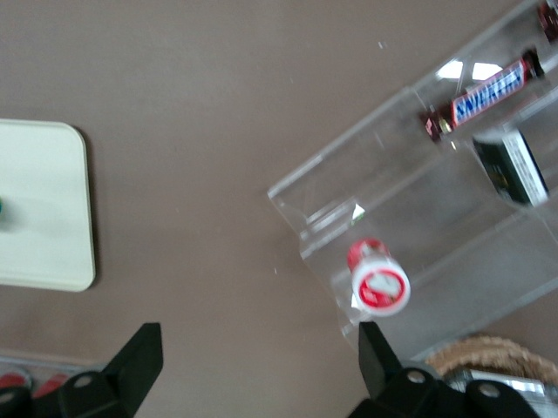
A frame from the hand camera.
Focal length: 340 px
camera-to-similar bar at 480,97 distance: 39 cm
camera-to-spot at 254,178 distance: 49 cm
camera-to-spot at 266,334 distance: 54 cm
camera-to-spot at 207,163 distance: 49 cm
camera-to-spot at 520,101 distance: 42 cm
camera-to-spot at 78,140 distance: 49 cm
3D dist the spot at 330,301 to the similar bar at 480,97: 34 cm
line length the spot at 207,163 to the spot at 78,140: 20 cm
